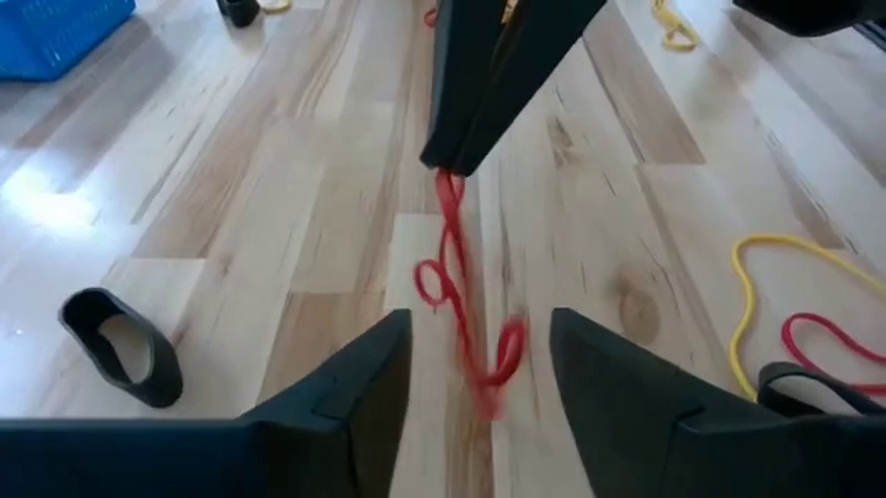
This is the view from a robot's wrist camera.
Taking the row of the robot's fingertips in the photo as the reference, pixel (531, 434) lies below it.
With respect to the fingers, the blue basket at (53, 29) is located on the left.
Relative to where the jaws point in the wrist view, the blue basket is 0.095m up.
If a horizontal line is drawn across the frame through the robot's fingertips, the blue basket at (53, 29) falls above it.
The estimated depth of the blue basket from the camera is 0.307m.
